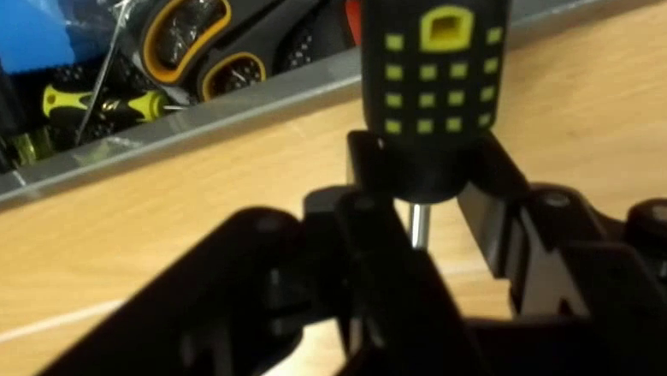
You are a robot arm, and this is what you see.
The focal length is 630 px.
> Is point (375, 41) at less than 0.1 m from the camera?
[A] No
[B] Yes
[A] No
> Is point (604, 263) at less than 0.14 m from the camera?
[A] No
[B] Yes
[B] Yes
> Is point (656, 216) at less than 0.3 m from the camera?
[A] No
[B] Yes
[B] Yes
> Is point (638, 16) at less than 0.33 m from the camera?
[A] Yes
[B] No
[A] Yes
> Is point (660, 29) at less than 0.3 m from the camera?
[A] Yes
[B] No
[A] Yes
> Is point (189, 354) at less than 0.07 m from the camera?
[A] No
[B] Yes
[A] No
